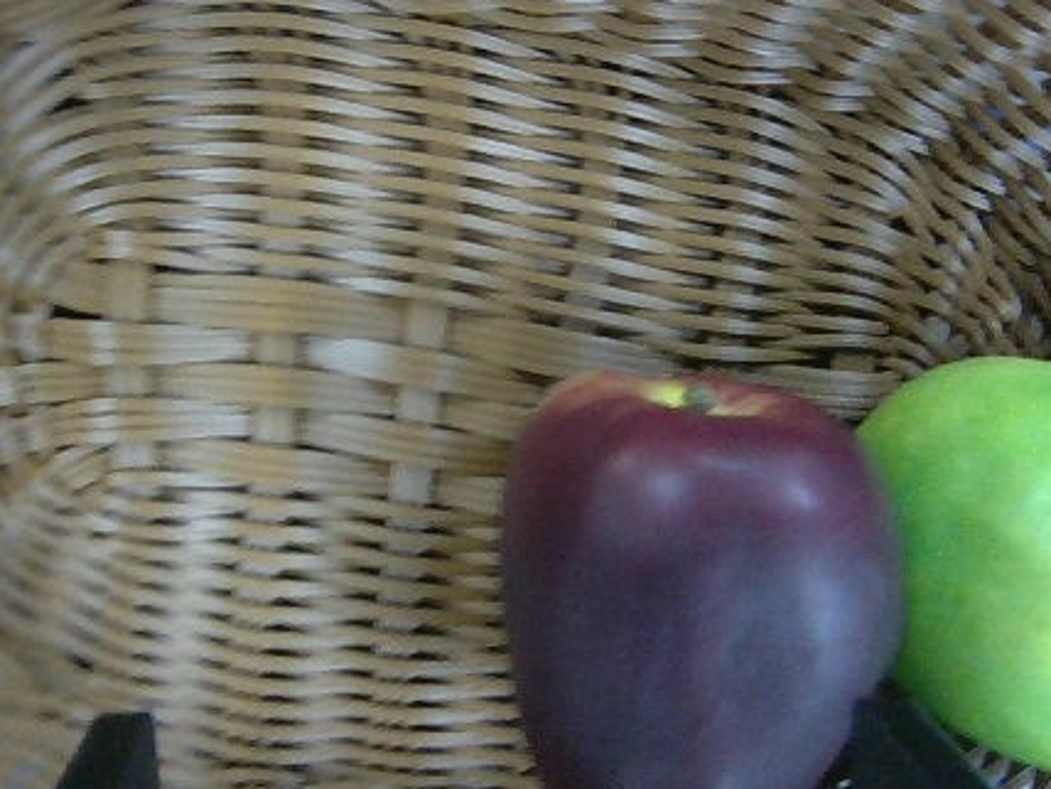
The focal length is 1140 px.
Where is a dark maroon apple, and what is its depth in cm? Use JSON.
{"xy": [705, 583], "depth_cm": 18.8}
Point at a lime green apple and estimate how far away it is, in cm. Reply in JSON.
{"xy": [1037, 478], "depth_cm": 20.7}
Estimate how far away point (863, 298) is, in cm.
25.9
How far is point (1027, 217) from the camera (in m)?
0.258
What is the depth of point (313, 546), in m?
0.252
